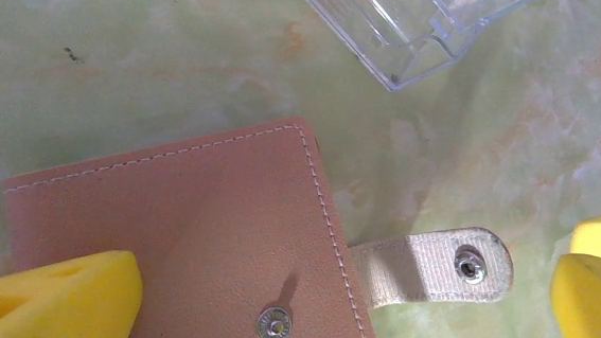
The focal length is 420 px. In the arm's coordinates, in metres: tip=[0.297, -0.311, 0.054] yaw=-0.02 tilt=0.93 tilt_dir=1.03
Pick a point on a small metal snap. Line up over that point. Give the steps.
Small metal snap: at (274, 325)
Where the gripper would land: (321, 246)
Offset right in the picture ≈ -0.011 m
Offset up in the picture ≈ -0.017 m
Picture right, in the arm's axes = (cos(yaw), sin(yaw)) = (cos(-0.02), sin(-0.02)) = (1.000, -0.020)
Picture up, in the arm's axes = (-sin(yaw), cos(yaw)) = (0.020, 1.000)
Move = offset right * picture right + offset up * picture up = -0.011 * (1.000, -0.020) + (-0.017) * (0.020, 1.000) = (-0.011, -0.017) m
New position = tip + move = (0.297, -0.311) + (-0.011, -0.017) = (0.286, -0.328) m
Distance to move = sqrt((-0.011)^2 + (-0.017)^2) = 0.02025 m
Lined up already (within 0.02 m)? 0.02025 >= 0.02, so no
